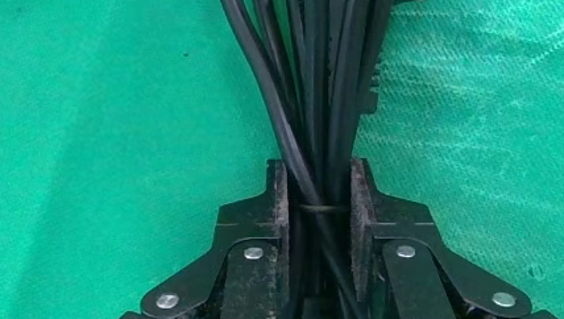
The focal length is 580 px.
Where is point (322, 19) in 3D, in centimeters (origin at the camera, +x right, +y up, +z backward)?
(1.0, 3.4, -14.2)

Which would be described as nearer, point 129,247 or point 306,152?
point 306,152

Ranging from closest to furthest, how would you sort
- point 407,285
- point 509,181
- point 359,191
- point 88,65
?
point 407,285 < point 359,191 < point 509,181 < point 88,65

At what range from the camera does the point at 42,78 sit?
0.196 m

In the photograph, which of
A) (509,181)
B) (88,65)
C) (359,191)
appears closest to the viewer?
(359,191)

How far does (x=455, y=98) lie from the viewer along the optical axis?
0.558 feet

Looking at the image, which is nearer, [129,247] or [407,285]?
[407,285]

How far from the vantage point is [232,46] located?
0.183 metres

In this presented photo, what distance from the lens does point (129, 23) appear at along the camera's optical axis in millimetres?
190

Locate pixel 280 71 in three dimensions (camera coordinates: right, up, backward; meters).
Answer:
(0.000, 0.023, -0.155)

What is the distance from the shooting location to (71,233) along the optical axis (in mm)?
192

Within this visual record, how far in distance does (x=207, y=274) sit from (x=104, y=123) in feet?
0.304

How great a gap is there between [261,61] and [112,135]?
0.067 meters

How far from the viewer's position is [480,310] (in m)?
0.106

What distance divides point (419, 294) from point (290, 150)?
5.6 centimetres

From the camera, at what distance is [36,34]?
19.7 centimetres

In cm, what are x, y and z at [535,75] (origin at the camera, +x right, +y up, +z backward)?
(7.4, 2.4, -16.6)

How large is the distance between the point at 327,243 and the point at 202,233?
5.1cm

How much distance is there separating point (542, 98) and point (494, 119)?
0.014m

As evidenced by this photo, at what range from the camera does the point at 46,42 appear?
0.196 m

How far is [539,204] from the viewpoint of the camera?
164mm

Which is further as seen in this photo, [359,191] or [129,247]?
[129,247]

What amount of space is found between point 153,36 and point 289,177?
0.073 m
